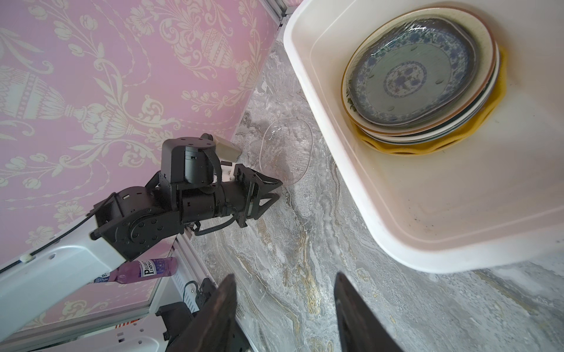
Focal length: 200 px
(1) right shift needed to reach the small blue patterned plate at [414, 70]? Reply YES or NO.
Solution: YES
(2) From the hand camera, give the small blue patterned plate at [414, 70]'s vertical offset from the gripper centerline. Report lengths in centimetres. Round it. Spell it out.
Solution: up by eight centimetres
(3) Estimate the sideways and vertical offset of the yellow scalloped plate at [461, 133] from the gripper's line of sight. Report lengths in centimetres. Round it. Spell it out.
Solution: right by twenty-three centimetres, up by one centimetre
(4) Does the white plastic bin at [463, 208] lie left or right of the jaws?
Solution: right
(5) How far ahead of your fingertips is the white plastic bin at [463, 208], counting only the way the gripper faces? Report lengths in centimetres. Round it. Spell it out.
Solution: fifteen centimetres
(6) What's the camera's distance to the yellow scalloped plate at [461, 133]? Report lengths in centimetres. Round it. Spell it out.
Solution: twenty-five centimetres
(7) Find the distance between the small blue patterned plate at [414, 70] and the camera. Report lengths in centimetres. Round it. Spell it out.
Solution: twenty-nine centimetres
